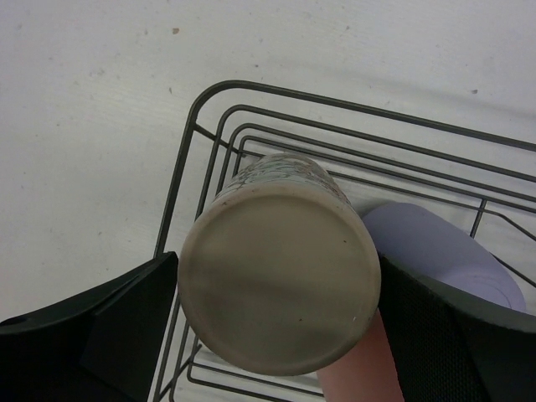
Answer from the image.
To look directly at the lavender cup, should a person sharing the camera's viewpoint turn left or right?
right
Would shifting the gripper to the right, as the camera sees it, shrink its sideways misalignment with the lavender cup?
yes
